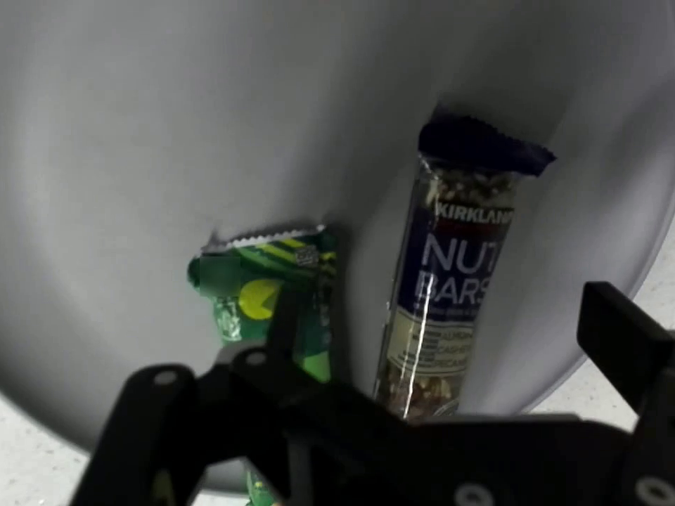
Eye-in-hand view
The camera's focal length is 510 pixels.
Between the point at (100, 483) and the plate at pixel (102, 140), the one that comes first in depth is the point at (100, 483).
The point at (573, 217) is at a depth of 20.6 cm.
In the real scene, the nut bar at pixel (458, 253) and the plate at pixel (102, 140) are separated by 12.3 cm, point to point.
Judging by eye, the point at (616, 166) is 19.7 cm from the camera.
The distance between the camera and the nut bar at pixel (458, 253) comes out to 18.0 cm.
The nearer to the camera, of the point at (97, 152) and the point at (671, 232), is the point at (97, 152).
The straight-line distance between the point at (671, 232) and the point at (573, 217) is 5.4 cm.
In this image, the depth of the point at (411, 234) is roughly 18.7 cm.
